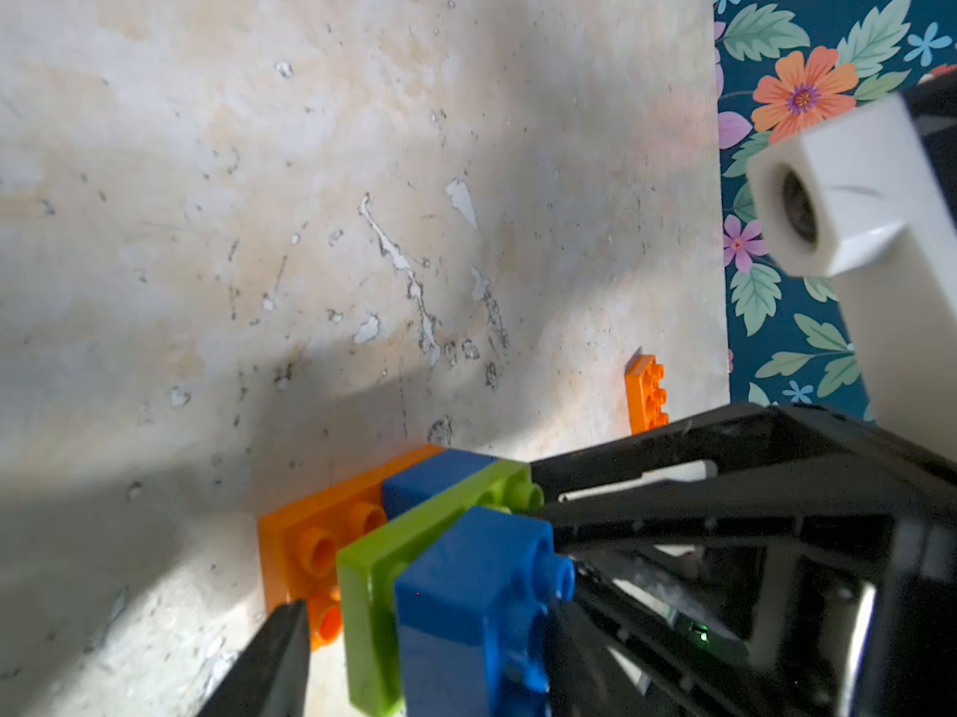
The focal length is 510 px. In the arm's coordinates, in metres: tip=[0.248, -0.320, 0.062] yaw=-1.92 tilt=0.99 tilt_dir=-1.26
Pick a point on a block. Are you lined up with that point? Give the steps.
Block: at (303, 532)
Where the gripper would land, going straight down: (434, 626)
Gap right in the picture ≈ -0.002 m
Gap up in the picture ≈ 0.010 m
Picture right, in the arm's axes = (cos(yaw), sin(yaw)) = (cos(-1.92), sin(-1.92)) = (-0.342, -0.940)
Picture up, in the arm's axes = (-sin(yaw), cos(yaw)) = (0.940, -0.342)
Move = gap right × picture right + gap up × picture up = -0.002 × (-0.342, -0.940) + 0.010 × (0.940, -0.342) = (0.010, -0.002) m
Target = tip + move = (0.248, -0.320) + (0.010, -0.002) = (0.258, -0.322) m
Length of the move = √(0.010² + (-0.002)²) = 0.010 m
Lined up (within 0.02 m)? 0.010 < 0.02, so yes
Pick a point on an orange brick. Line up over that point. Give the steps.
Orange brick: at (643, 374)
Where the gripper would land, going straight down: (434, 626)
Gap right in the picture ≈ 0.249 m
Gap up in the picture ≈ 0.045 m
Picture right, in the arm's axes = (cos(yaw), sin(yaw)) = (cos(-1.92), sin(-1.92)) = (-0.342, -0.940)
Picture up, in the arm's axes = (-sin(yaw), cos(yaw)) = (0.940, -0.342)
Move = gap right × picture right + gap up × picture up = 0.249 × (-0.342, -0.940) + 0.045 × (0.940, -0.342) = (-0.043, -0.249) m
Target = tip + move = (0.248, -0.320) + (-0.043, -0.249) = (0.205, -0.569) m
Length of the move = √((-0.043)² + (-0.249)²) = 0.253 m
Lined up already (within 0.02 m)? 0.253 ≥ 0.02, so no
